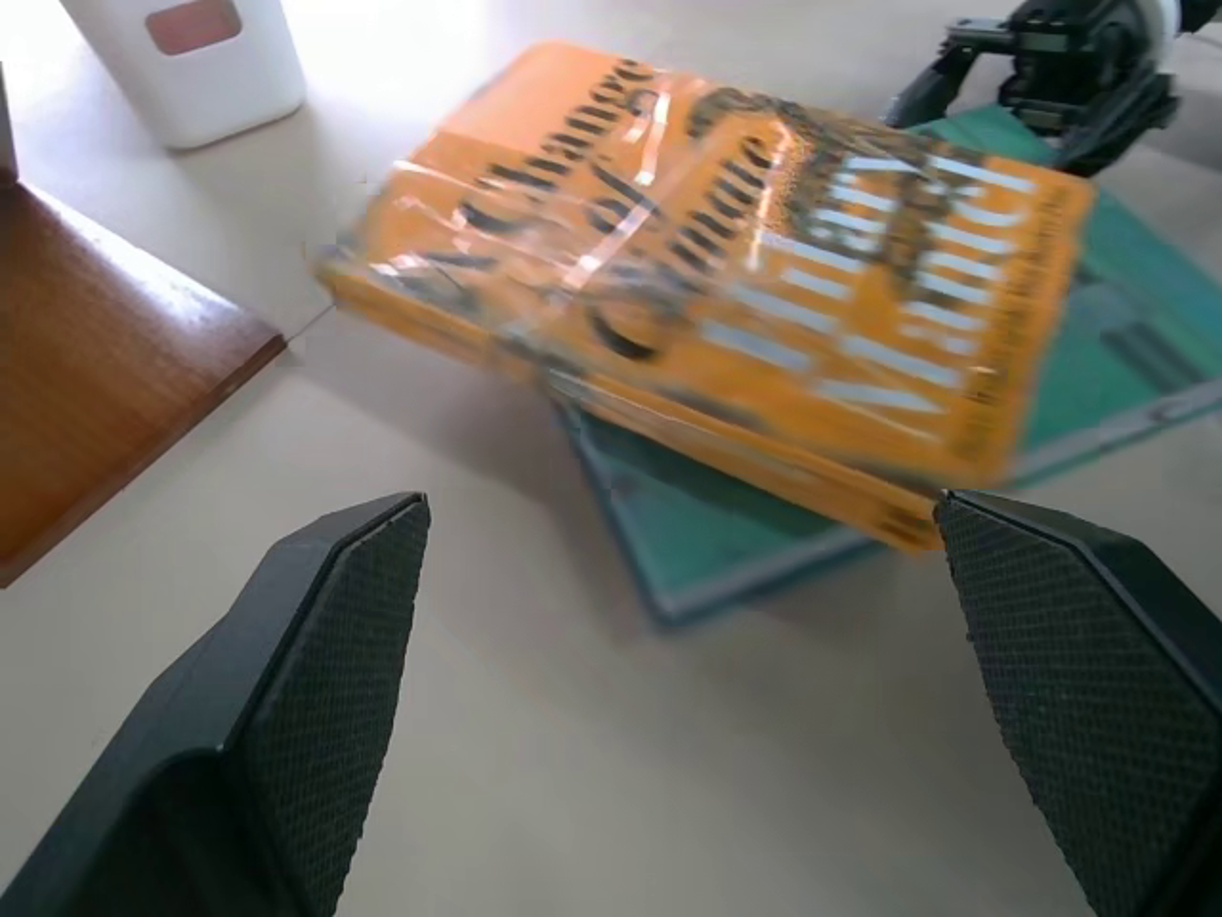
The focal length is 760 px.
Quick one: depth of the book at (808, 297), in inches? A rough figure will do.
8 in
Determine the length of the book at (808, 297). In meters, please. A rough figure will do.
0.20 m
